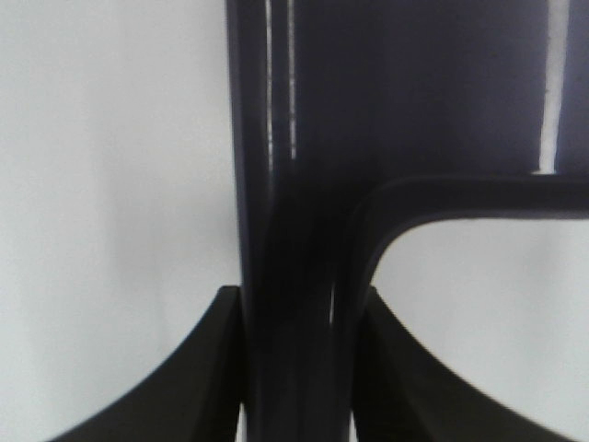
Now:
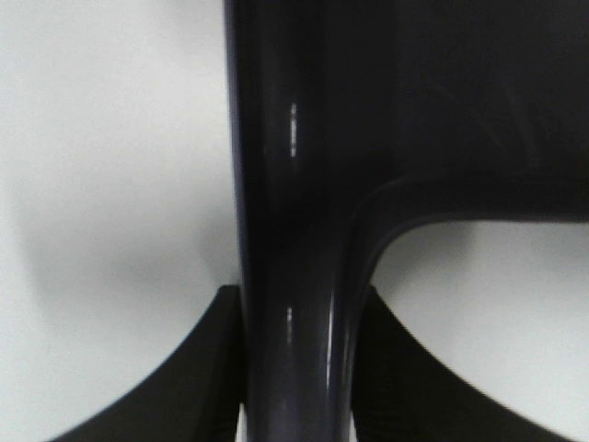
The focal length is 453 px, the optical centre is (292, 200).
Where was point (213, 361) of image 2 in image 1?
on the gripper
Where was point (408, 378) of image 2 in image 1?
on the gripper
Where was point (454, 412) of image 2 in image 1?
on the gripper
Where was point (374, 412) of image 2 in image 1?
on the gripper
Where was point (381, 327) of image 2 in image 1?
on the gripper
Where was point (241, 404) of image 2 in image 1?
on the gripper
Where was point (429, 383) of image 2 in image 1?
on the gripper
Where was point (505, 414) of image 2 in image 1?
on the gripper
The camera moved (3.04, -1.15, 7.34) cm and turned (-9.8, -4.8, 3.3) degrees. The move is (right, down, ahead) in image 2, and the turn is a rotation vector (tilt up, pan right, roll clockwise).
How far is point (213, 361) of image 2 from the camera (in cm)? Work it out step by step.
Match in image 1: it moves with the camera, so can't triangulate
Depth by eye ≈ 8.3 cm
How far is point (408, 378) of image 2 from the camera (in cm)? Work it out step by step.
Match in image 1: it moves with the camera, so can't triangulate
Depth by eye ≈ 7.7 cm
